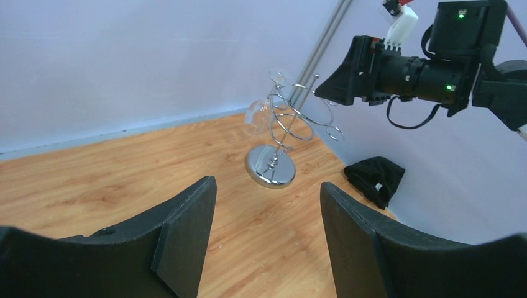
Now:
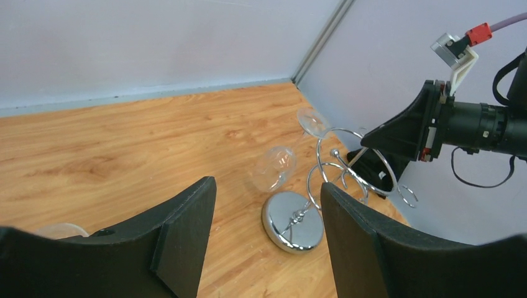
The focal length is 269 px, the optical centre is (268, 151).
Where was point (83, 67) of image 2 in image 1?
[95, 107]
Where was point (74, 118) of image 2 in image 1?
[88, 152]
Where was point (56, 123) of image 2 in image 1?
[72, 158]
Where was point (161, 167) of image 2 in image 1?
[166, 192]
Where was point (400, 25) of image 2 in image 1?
hidden
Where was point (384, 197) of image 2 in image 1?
[384, 208]
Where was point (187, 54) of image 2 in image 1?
[186, 88]
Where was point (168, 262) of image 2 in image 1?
on the gripper
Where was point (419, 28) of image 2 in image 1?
hidden
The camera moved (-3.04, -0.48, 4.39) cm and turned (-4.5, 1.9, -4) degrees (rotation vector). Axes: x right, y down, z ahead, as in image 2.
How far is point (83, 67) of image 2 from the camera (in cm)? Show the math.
In image 1: (95, 107)
Lens distortion: small
Without the rotation = (95, 107) rotated by (4.5, -1.9, 4) degrees = (83, 71)
Parallax in y = 71 − 67 = 4 px, too small to triangulate
Depth ≈ 51.8 cm
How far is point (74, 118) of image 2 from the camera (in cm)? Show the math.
In image 1: (88, 152)
Lens distortion: small
Without the rotation = (88, 152) rotated by (4.5, -1.9, 4) degrees = (75, 117)
Parallax in x = 75 − 74 = 1 px, too small to triangulate
Depth ≈ 52.4 cm
